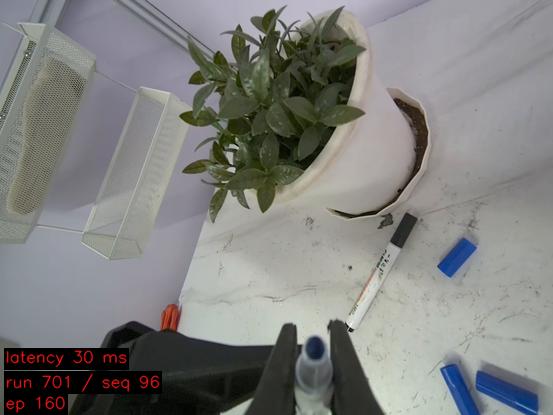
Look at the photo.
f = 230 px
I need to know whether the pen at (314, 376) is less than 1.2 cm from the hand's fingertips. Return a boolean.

false

